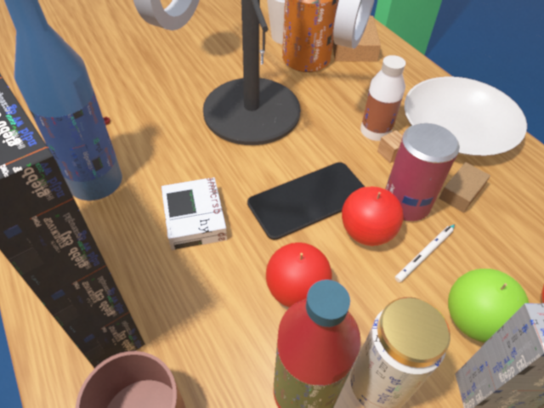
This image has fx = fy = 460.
**How far is the box located at (193,213) from where the picture was taken, in cm?**
58.8

**Out of the phone located at (303,200) and the bowl located at (468,114), which is closer in?**
phone

**distance from the spot at (520,133) to the bowl located at (468,114), in cm?**
9.0

